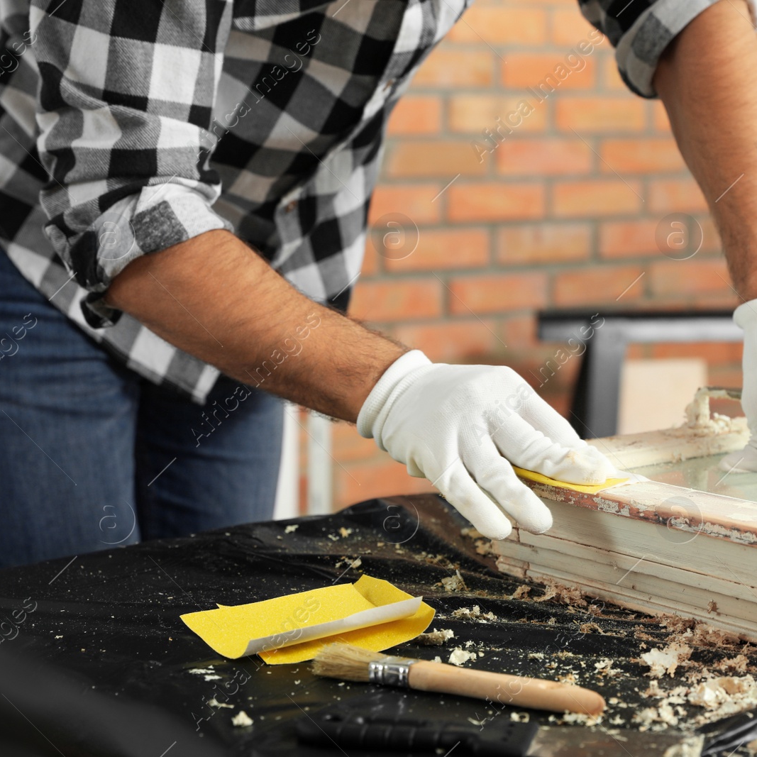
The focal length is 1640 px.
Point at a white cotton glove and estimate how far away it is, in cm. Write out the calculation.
Location: (477, 438)
Endpoints: (372, 388), (602, 482)
Apparent size = √((602 - 372)² + (482 - 388)²) = 248 px
Physical size ≈ 19.0 cm
Depth = focal length · physical size / apparent size = 1640 · 19.0 / 248 = 125.6 cm
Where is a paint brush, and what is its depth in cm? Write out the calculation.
Location: (453, 680)
Endpoints: (315, 660), (603, 705)
Apparent size = √((603 - 315)² + (705 - 660)²) = 291 px
Physical size ≈ 18.8 cm
Depth = focal length · physical size / apparent size = 1640 · 18.8 / 291 = 106.0 cm
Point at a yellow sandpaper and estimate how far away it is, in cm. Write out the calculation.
Location: (308, 614)
Endpoints: (192, 630), (433, 609)
Apparent size = √((433 - 192)² + (630 - 609)²) = 242 px
Physical size ≈ 17.3 cm
Depth = focal length · physical size / apparent size = 1640 · 17.3 / 242 = 117.2 cm
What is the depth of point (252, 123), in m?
1.52
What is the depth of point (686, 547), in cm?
120.2
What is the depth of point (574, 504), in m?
1.26
